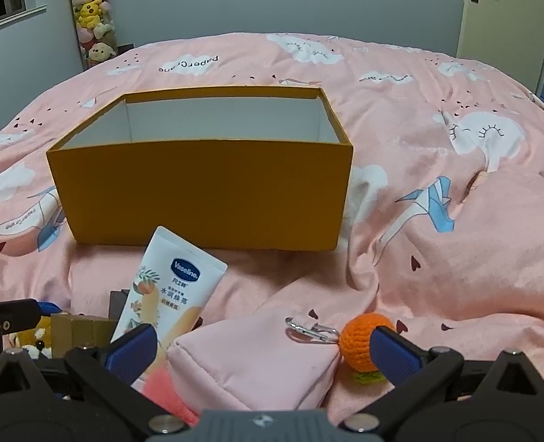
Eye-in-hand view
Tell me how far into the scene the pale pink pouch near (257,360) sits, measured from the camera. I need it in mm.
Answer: 197 millimetres
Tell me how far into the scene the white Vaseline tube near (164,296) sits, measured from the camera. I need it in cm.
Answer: 20.6 centimetres
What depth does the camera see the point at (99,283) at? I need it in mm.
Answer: 286 millimetres
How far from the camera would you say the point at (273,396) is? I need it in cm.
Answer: 17.4 centimetres
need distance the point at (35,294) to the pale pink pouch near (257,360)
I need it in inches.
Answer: 9.5 inches
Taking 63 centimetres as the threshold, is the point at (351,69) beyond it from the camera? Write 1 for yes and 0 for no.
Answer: 1
